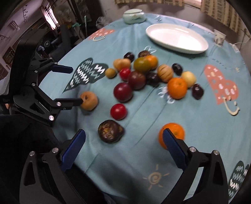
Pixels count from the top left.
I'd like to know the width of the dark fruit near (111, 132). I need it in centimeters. roughly 4.6 cm
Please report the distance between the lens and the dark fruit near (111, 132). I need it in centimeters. Roughly 16.0 cm.
